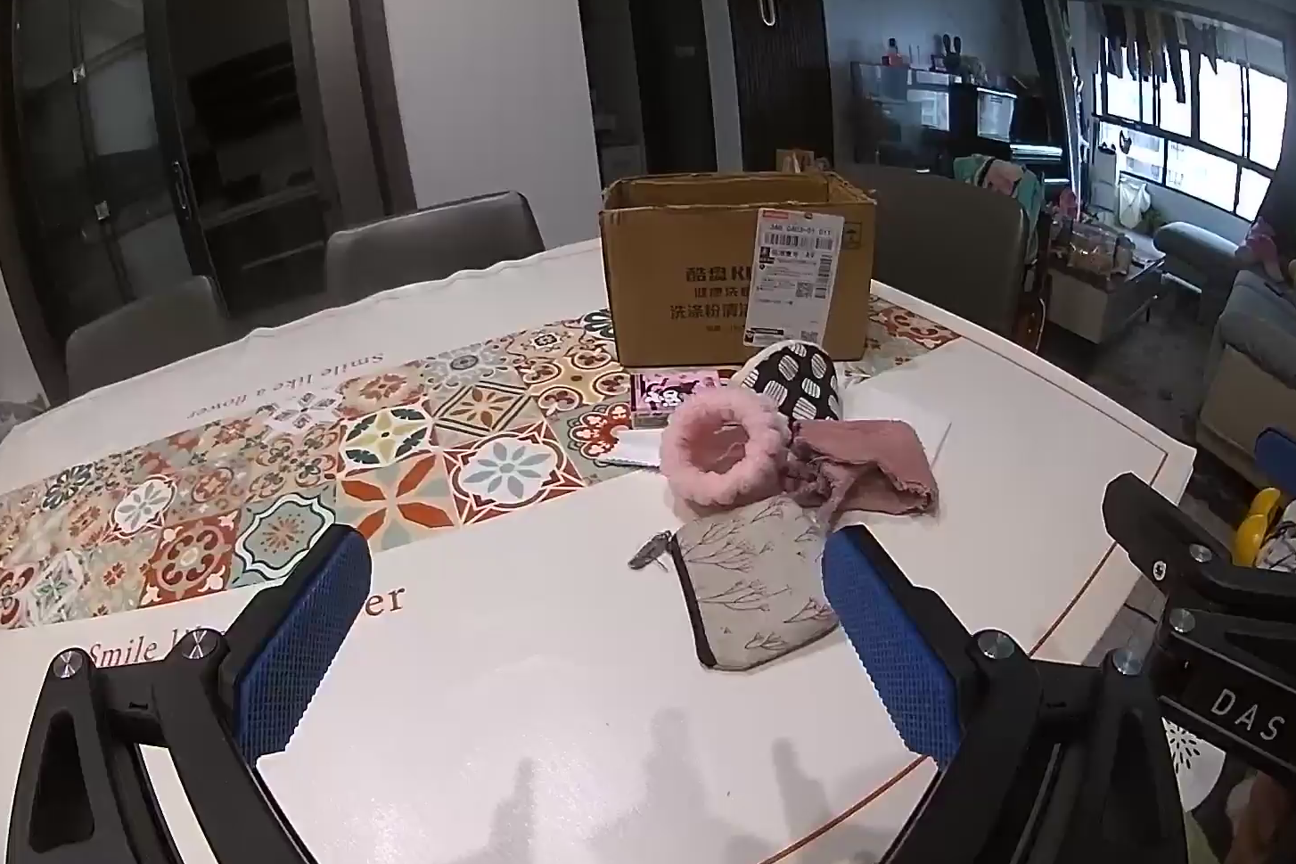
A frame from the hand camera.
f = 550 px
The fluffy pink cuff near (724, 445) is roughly 0.075 m across.
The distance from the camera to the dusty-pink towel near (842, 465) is 0.297 m.
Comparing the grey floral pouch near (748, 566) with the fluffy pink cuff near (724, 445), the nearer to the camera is the grey floral pouch.
